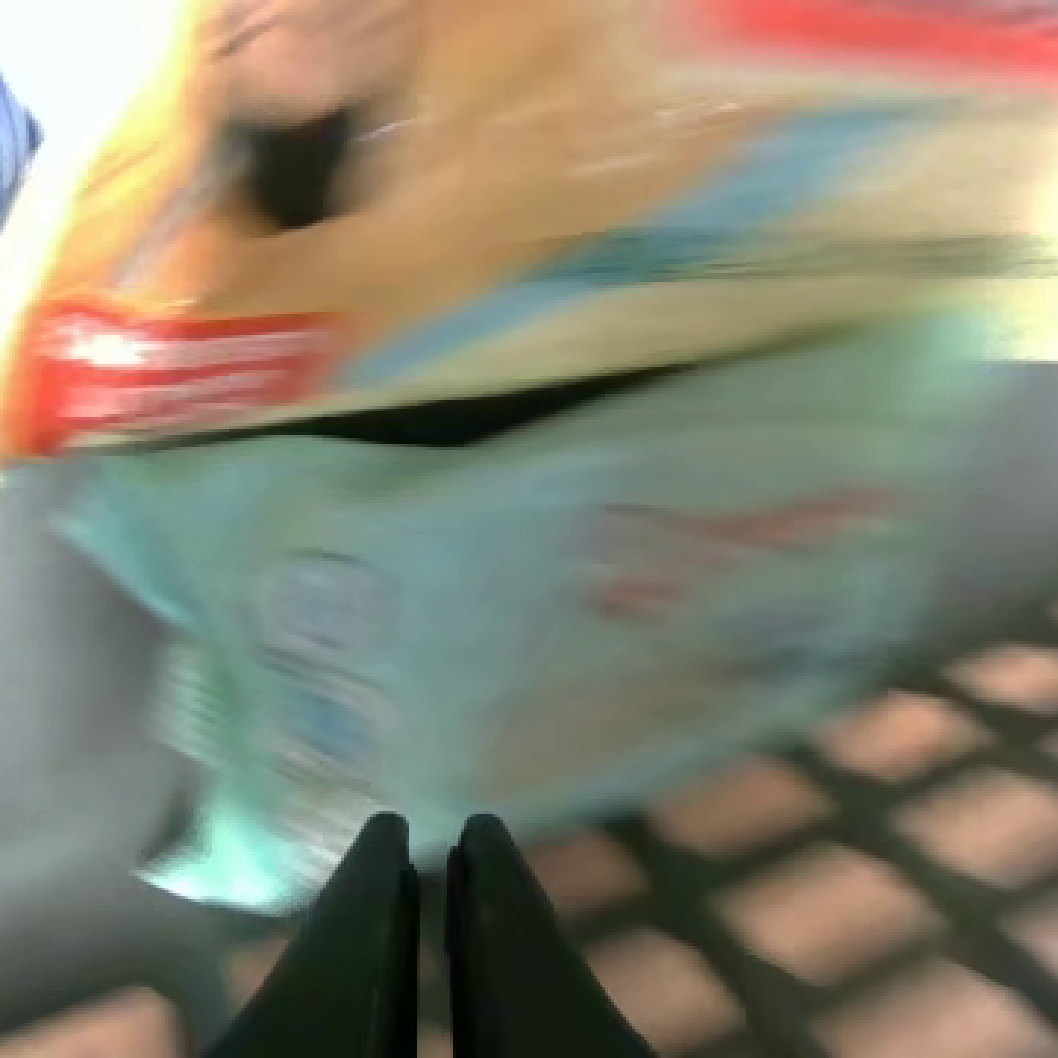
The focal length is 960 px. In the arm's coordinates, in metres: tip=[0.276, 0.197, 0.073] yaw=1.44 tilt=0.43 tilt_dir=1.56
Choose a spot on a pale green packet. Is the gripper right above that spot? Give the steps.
Pale green packet: pixel (439, 686)
Going straight down, the gripper lands at: (312, 701)
Error right in the picture ≈ 0.016 m
Error up in the picture ≈ 0.000 m
Picture right, in the arm's axes = (cos(yaw), sin(yaw)) = (cos(1.44), sin(1.44)) = (0.130, 0.991)
Picture up, in the arm's axes = (-sin(yaw), cos(yaw)) = (-0.991, 0.130)
Move = error right × picture right + error up × picture up = 0.016 × (0.130, 0.991) + 0.000 × (-0.991, 0.130) = (0.002, 0.016) m
Goal = tip + move = (0.276, 0.197) + (0.002, 0.016) = (0.278, 0.213) m
Distance to move = √(0.002² + 0.016²) = 0.016 m
Lined up (within 0.02 m)? 0.016 < 0.02, so yes
